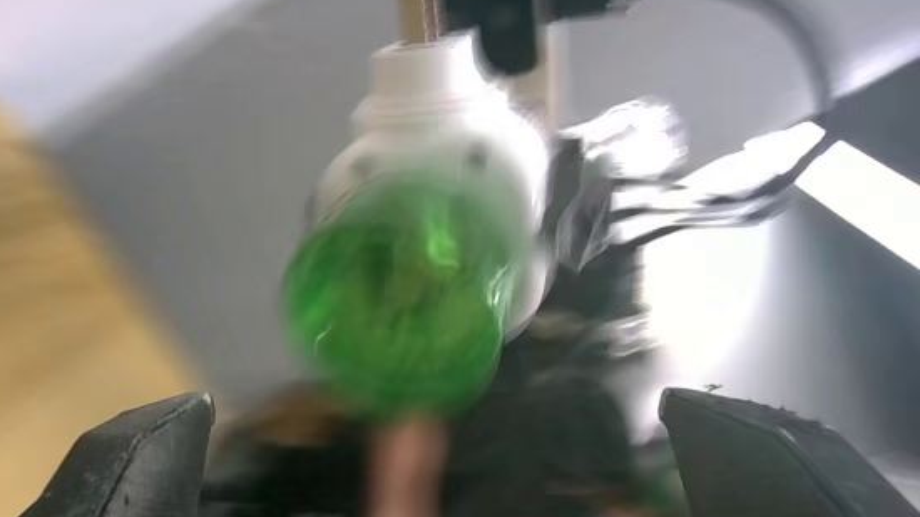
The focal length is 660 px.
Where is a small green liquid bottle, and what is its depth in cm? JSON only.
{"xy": [412, 348], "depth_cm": 13.5}
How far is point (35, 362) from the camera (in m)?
0.374
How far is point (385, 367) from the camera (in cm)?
13.7
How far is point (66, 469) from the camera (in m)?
0.071
